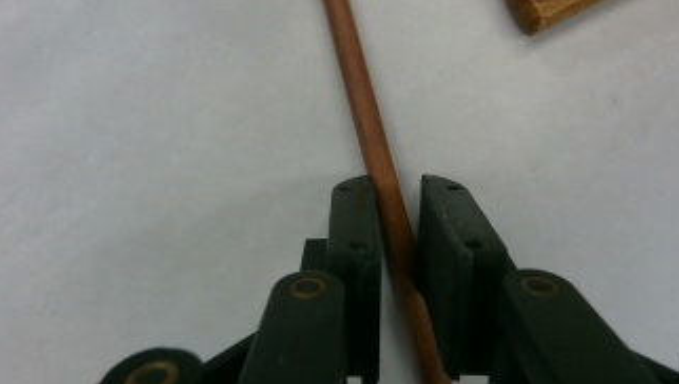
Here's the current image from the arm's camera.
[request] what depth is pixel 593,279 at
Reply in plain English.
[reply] Its depth is about 11.0 centimetres.
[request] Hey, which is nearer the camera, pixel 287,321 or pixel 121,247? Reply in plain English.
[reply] Pixel 287,321, it seems.
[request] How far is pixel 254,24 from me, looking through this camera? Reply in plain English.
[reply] The depth is 11.0 centimetres.
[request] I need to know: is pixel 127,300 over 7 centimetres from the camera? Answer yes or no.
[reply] Yes
